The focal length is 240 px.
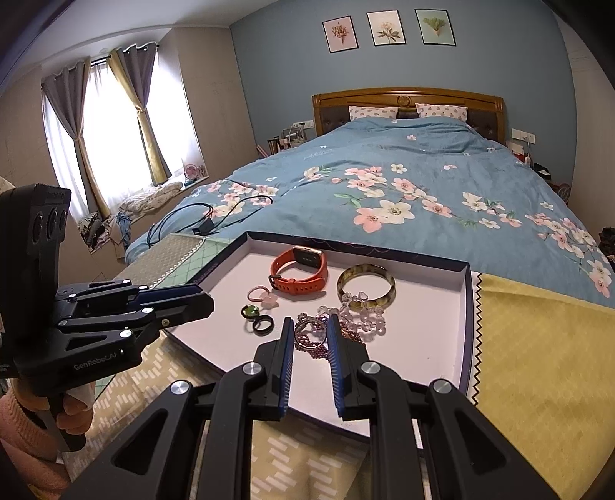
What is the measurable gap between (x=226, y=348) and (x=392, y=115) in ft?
6.748

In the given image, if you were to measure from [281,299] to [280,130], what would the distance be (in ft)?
8.915

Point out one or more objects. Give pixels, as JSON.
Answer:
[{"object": "silver ring", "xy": [304, 337]}]

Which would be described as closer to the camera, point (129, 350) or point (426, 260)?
point (129, 350)

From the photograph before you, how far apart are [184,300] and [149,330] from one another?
3.5 centimetres

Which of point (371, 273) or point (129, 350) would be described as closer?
point (129, 350)

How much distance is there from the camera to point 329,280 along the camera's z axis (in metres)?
0.268

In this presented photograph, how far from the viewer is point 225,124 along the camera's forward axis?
2201 millimetres

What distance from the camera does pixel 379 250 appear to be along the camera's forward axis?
0.830 ft

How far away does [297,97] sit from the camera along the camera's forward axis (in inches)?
80.94

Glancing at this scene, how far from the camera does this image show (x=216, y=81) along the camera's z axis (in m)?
1.883

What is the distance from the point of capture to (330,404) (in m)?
0.157

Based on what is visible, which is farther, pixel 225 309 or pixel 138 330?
pixel 225 309

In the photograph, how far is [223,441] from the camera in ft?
0.144

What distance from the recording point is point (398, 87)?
4.958 ft

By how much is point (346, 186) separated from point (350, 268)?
407 mm

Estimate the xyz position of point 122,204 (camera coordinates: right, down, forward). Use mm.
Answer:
(-1787, -597, 1676)

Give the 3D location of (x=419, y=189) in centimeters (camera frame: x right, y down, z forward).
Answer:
(34.0, -23.9, 64.5)
